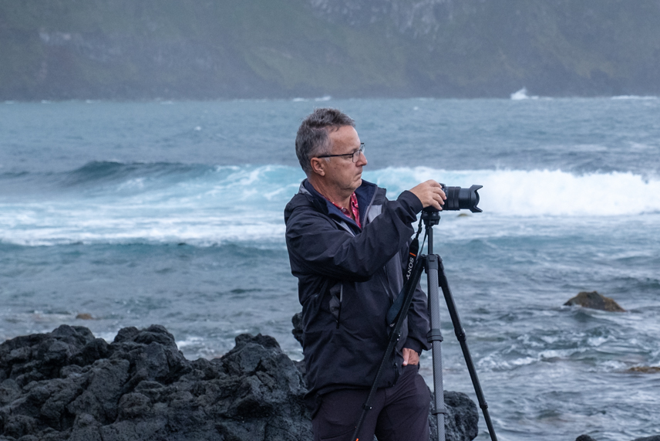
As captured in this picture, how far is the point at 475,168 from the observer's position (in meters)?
40.7

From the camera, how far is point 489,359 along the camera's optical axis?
12143mm

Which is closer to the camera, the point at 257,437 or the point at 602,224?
the point at 257,437

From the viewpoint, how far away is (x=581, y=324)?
13884mm

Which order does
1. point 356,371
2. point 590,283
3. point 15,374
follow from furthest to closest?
1. point 590,283
2. point 15,374
3. point 356,371

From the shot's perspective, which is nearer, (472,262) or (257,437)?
(257,437)

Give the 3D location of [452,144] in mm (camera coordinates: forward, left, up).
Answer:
(54203, -5924, 3667)

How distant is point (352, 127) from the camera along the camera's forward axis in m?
4.26

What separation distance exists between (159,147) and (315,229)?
54106mm

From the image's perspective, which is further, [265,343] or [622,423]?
[622,423]

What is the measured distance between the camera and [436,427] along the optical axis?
4120 mm

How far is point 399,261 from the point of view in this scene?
428 cm

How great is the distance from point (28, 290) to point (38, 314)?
2262 mm

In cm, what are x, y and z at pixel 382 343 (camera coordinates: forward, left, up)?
(417, -20, -45)

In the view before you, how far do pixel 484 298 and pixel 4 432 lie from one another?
35.6 ft

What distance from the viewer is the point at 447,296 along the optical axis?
4.26 metres

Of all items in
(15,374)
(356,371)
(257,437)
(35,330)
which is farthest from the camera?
(35,330)

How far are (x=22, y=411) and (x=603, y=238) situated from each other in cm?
1798

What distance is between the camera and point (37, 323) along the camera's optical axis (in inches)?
576

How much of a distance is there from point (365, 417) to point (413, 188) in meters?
0.85

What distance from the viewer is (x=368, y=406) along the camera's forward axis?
4.06m

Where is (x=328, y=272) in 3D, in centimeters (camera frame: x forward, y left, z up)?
(407, 0, -19)

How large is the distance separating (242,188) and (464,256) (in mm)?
16382
